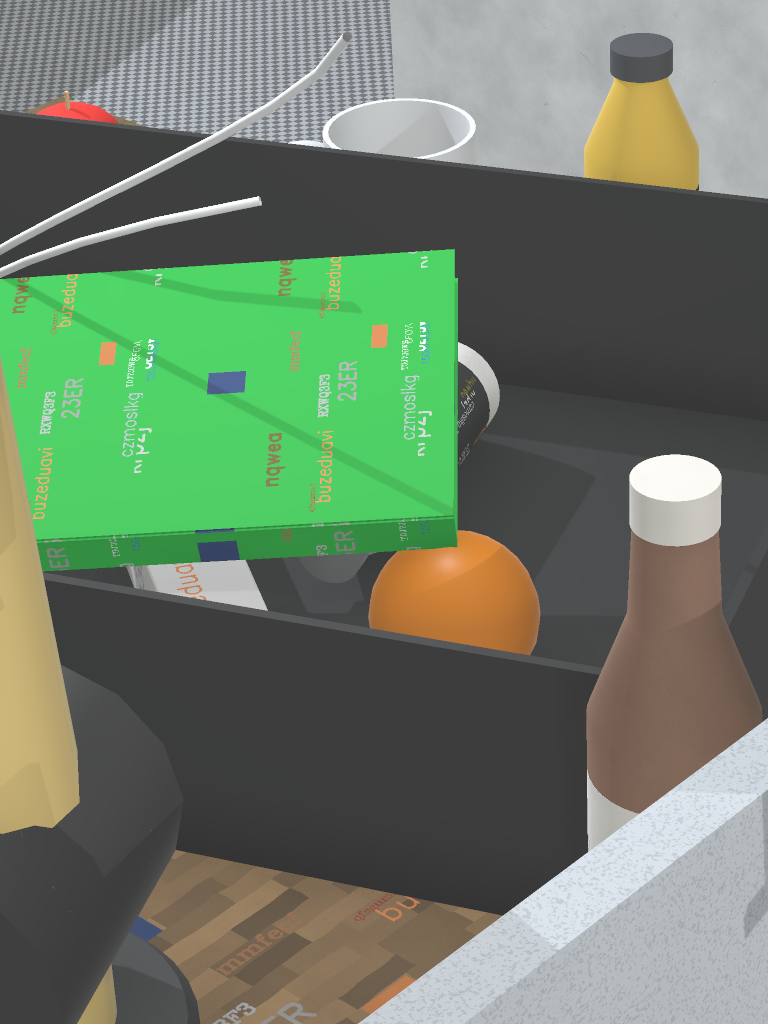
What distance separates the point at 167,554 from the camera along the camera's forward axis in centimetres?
125.1

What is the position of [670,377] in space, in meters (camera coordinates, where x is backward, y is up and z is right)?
(-1.474, 0.066, 0.140)

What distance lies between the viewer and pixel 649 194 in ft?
4.68

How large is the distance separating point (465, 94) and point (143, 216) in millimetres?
569

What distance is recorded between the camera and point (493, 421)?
147.9 cm

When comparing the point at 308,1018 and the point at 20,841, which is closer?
the point at 20,841

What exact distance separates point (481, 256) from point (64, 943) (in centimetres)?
59.3

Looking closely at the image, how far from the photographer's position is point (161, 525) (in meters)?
1.25

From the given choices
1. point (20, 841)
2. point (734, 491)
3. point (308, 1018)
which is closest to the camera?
point (20, 841)

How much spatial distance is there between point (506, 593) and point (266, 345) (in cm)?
16.7

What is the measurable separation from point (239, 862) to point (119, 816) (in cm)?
18.6

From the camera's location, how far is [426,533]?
123.9 cm

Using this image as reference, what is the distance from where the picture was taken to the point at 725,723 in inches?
39.55

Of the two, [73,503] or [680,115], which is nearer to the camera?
[73,503]

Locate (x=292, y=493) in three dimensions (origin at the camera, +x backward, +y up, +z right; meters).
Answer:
(-1.251, 0.008, -0.038)

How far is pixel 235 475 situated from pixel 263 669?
14.7cm

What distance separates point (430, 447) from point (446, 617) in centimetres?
7.7

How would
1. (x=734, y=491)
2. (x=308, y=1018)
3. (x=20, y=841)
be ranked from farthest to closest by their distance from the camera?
(x=734, y=491) → (x=308, y=1018) → (x=20, y=841)

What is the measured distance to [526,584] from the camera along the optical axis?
1250 mm

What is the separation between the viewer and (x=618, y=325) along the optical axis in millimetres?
1470

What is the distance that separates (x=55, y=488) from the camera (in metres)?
1.27

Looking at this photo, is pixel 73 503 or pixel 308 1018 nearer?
pixel 308 1018

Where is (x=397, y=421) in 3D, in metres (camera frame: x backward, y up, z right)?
(-1.275, 0.038, 0.006)
